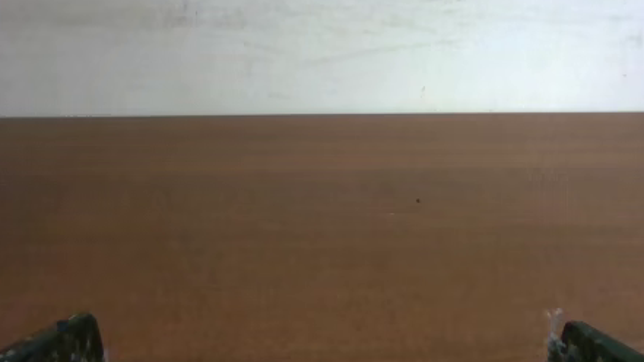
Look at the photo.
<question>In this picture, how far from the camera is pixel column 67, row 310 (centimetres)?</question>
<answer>around 33.2 centimetres</answer>
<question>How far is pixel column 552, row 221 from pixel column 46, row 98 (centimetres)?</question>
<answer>around 60.5 centimetres</answer>
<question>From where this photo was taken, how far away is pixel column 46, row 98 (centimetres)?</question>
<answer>around 60.9 centimetres</answer>
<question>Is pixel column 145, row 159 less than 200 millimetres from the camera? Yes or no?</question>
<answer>no</answer>
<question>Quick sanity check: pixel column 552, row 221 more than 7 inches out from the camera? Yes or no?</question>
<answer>yes</answer>
